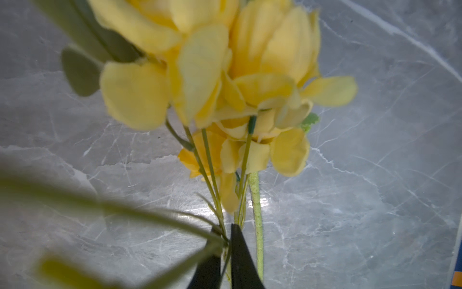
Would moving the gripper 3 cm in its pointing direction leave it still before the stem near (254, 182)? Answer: Yes
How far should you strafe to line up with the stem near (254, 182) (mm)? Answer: right by 26
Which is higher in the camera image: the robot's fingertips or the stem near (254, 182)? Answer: The stem near (254, 182)
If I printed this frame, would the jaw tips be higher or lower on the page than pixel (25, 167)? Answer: Lower
